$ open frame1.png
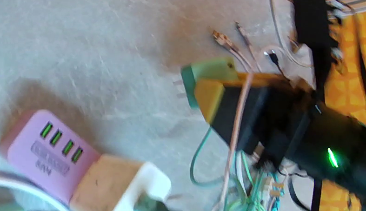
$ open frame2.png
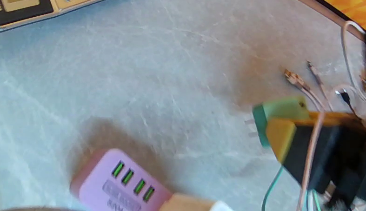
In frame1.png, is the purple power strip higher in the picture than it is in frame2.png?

yes

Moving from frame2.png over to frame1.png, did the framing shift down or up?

down

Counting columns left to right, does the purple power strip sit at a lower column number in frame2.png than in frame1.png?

no

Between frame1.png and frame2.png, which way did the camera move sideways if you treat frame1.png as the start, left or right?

left

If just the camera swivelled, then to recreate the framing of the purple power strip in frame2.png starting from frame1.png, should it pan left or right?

left

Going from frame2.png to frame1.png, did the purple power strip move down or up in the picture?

up

